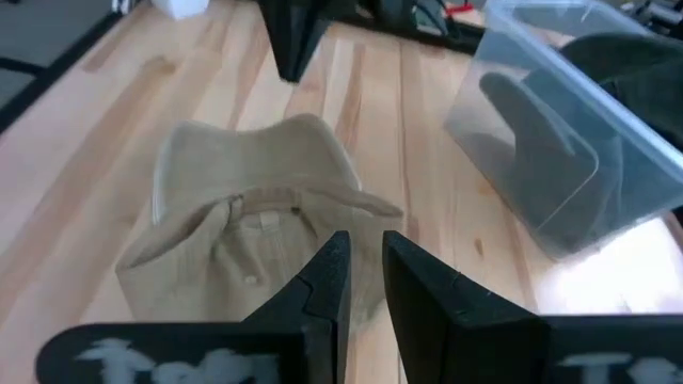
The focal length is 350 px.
Query: Check: point (324, 181) nearer than 100 mm to camera? (yes/no)
Result: no
Query: Tell me the distance from the viewpoint to point (254, 125). I need it in mm. Number only.
Result: 375
Query: How do point (475, 274) and point (274, 113) compare, which is closer to the camera?
Result: point (475, 274)
Query: depth from camera for point (434, 236)
I need it in mm. Number only.
Result: 334
Query: Which sits closer to the camera, point (458, 120) or point (481, 238), in this frame?
Result: point (481, 238)
